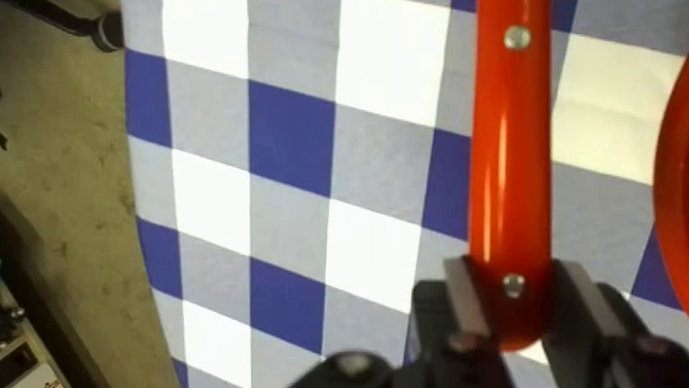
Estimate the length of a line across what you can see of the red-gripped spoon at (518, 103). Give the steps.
Real size ~ 1.6 cm
Opposite edges: (473, 103), (550, 103)
Size in the image = 550 - 473 = 77 px
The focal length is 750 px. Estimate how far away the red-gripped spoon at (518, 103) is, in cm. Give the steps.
Distance = focal length * real size / size in the image = 750 * 1.6 / 77 = 15.6 cm
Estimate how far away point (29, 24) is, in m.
1.41
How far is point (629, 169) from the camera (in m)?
0.25
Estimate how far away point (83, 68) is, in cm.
139.9
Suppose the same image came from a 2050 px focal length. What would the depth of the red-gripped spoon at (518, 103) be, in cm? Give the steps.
Distance = focal length * real size / size in the image = 2050 * 1.6 / 77 = 42.6 cm
